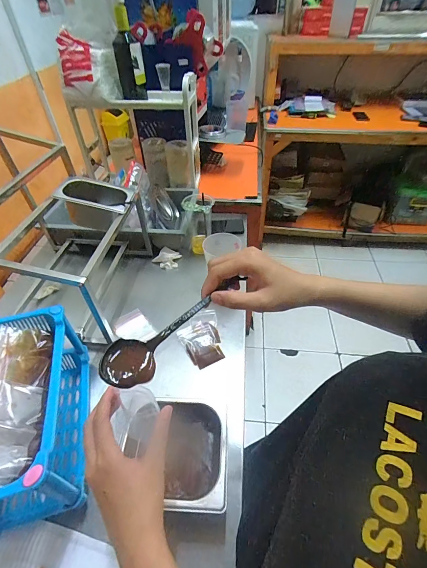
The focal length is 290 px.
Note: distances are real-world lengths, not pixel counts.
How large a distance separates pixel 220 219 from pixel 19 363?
0.79 m

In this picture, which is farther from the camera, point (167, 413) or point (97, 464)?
point (167, 413)

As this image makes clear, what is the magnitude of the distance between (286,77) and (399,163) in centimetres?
96.6

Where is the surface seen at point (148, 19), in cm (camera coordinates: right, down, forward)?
(-28.2, -115.3, 127.9)

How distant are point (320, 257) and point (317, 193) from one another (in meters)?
0.48

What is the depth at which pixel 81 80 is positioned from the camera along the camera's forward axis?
3.080 ft

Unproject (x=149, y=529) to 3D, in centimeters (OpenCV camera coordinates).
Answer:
(-5.8, 22.0, 26.3)

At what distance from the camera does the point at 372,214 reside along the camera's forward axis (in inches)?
85.76

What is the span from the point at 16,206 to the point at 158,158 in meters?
1.03

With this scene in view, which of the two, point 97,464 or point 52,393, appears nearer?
point 97,464

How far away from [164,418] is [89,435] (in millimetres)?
77

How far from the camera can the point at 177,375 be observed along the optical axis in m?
0.68

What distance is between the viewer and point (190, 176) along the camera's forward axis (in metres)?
1.14

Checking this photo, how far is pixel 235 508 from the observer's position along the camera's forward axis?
1.632ft

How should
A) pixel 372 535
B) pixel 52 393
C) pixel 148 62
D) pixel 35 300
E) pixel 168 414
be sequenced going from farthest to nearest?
pixel 148 62
pixel 35 300
pixel 52 393
pixel 168 414
pixel 372 535

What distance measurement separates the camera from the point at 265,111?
6.424ft

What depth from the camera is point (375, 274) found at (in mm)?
2288

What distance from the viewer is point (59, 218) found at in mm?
946

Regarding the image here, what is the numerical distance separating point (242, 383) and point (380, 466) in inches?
18.40

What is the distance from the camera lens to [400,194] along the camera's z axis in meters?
2.10

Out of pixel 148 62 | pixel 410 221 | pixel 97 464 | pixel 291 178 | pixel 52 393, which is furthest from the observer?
pixel 410 221

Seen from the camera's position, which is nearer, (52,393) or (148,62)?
(52,393)

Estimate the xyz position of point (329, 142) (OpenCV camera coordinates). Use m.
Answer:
(0.691, -0.846, 1.748)
